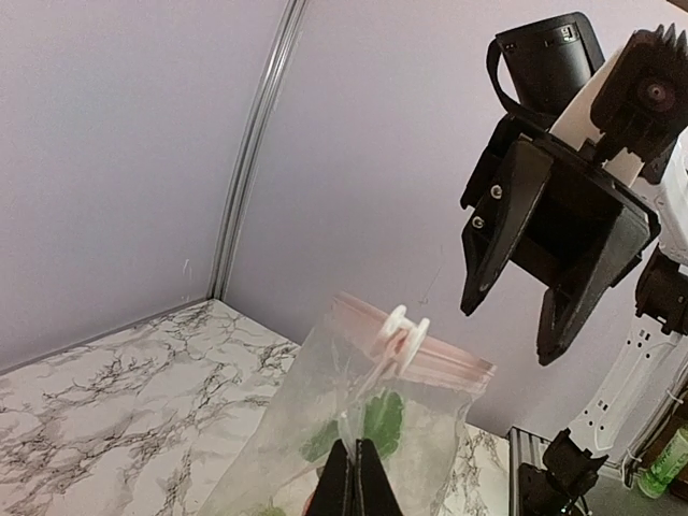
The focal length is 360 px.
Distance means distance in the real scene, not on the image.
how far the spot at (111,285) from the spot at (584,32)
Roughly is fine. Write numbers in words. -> Six hundred ninety-seven millimetres
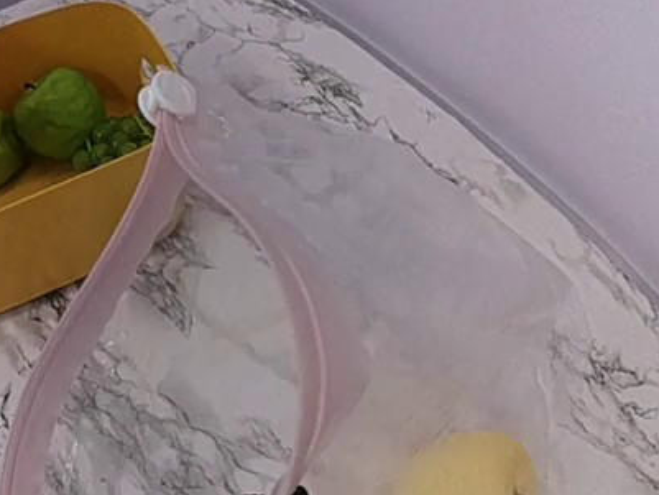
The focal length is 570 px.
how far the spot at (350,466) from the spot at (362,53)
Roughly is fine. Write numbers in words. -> Four hundred twenty-one millimetres
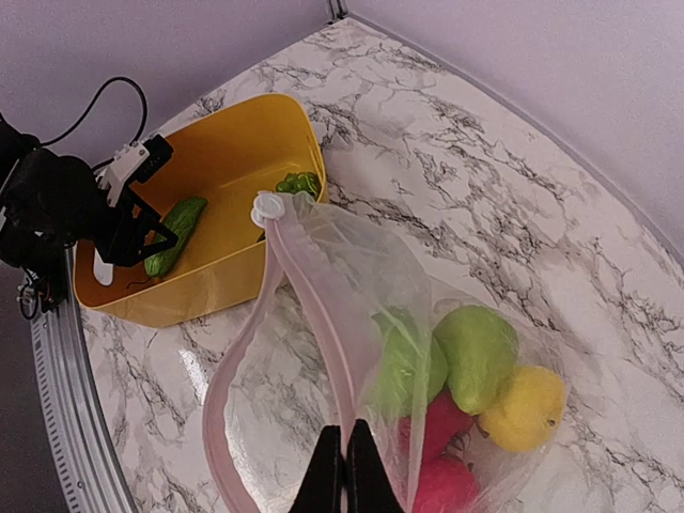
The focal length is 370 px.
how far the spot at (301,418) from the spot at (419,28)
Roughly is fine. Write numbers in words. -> Six hundred thirty-one millimetres
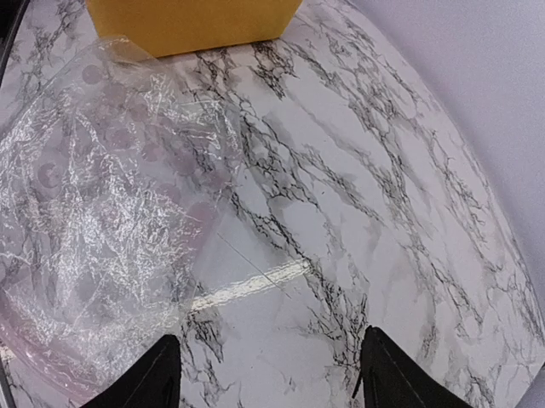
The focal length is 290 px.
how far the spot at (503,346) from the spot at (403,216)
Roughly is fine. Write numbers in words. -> Two hundred sixty-one millimetres
